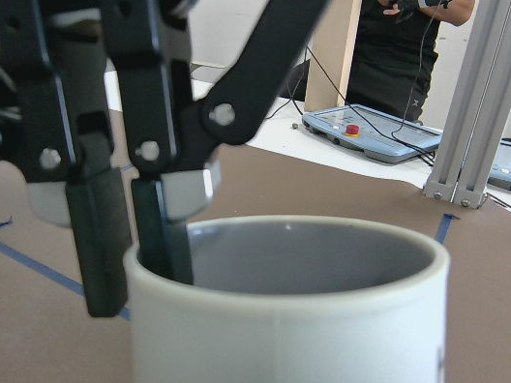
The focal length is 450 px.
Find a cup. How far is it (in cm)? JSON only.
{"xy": [310, 314], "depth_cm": 8.7}
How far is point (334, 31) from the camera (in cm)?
117.9
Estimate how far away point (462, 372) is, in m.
0.327
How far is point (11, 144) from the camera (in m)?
0.120
